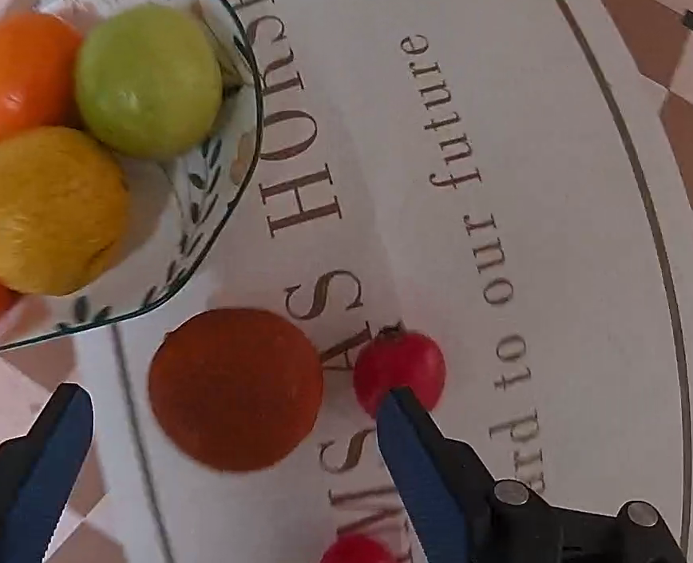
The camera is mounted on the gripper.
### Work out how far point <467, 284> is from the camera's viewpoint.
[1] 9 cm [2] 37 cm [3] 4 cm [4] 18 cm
[4]

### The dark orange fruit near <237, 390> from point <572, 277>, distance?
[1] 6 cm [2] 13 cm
[2]

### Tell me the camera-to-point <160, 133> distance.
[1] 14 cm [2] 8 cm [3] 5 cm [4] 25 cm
[1]

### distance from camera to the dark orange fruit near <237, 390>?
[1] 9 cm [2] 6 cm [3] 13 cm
[3]

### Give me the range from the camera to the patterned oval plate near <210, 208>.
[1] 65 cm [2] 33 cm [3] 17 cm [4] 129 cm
[3]

